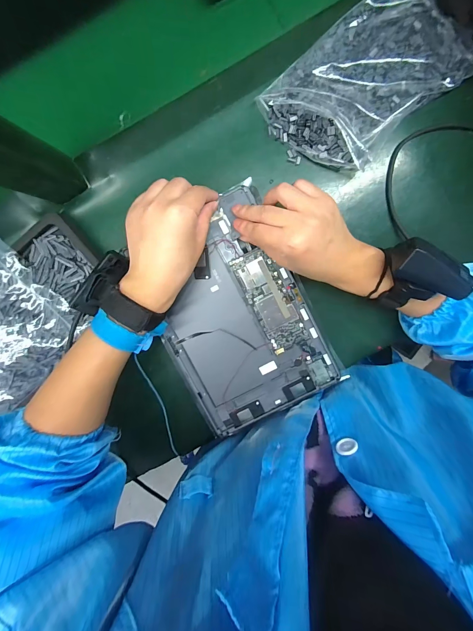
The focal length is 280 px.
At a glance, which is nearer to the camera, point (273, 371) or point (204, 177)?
point (204, 177)

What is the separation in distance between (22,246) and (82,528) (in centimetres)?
29.2

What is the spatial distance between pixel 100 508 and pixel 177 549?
7.5 centimetres

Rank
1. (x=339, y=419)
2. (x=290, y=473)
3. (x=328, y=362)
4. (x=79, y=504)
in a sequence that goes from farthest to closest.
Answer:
(x=328, y=362) → (x=339, y=419) → (x=79, y=504) → (x=290, y=473)

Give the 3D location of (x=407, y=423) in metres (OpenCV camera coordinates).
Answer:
(0.158, 0.096, 0.269)

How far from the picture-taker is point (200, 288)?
0.334m

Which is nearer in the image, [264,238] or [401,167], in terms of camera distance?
[264,238]

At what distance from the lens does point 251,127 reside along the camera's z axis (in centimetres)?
30.7

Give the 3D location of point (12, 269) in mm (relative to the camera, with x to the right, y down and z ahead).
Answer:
(-254, -56, 327)

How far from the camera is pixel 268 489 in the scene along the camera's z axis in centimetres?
24.0

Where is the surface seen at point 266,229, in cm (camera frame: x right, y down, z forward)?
(3.0, -8.6, 26.4)

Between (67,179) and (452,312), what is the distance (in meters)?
0.418

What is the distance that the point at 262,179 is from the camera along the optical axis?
0.325m

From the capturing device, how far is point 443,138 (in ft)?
0.987

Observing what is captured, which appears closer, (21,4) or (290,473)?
(290,473)

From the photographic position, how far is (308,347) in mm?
340

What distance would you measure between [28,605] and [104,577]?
0.044 metres

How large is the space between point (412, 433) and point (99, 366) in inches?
11.16

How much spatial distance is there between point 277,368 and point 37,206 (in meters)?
0.343

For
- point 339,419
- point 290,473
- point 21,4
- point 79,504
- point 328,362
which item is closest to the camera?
point 290,473

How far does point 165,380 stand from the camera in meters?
0.392

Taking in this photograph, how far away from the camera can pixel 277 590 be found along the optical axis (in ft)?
0.616

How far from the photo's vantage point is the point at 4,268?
12.77 inches
